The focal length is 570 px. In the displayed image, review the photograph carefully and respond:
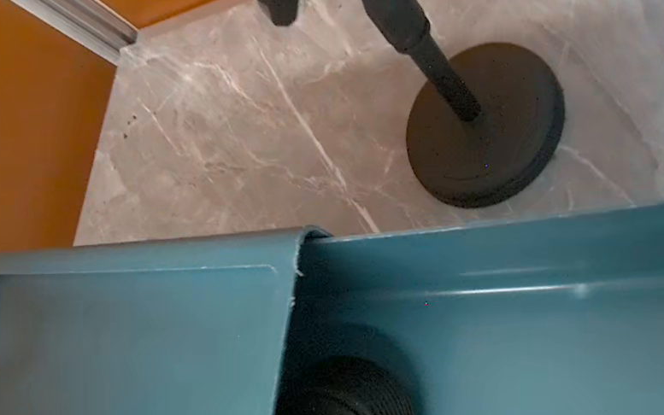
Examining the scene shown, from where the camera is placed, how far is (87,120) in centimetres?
77.6

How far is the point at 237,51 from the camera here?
634mm

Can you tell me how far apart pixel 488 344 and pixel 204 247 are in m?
0.108

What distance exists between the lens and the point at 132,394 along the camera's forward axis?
0.214 meters

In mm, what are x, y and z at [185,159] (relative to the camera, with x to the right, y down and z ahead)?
(-153, -45, 626)

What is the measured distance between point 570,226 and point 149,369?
0.153 metres

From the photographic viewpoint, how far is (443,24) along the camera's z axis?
0.478m

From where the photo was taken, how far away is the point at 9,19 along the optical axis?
711 millimetres

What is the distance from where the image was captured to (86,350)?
0.776ft

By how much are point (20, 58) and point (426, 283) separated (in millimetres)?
667

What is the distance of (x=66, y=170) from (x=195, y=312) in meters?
0.611

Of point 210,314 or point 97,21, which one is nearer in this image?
point 210,314

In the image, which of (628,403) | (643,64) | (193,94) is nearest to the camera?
(628,403)

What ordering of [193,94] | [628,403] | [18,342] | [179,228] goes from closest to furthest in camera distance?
[628,403] → [18,342] → [179,228] → [193,94]

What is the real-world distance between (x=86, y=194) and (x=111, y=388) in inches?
21.62

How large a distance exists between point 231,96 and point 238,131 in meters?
0.045

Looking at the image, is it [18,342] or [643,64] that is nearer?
[18,342]

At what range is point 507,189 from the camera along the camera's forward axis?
381mm

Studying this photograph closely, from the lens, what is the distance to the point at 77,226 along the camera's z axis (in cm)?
71.2

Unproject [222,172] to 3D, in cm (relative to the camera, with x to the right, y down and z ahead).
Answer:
(-10.7, -3.0, 58.4)

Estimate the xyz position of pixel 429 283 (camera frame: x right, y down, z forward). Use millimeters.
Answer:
(37, 28, 215)

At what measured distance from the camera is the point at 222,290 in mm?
201

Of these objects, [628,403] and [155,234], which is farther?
[155,234]
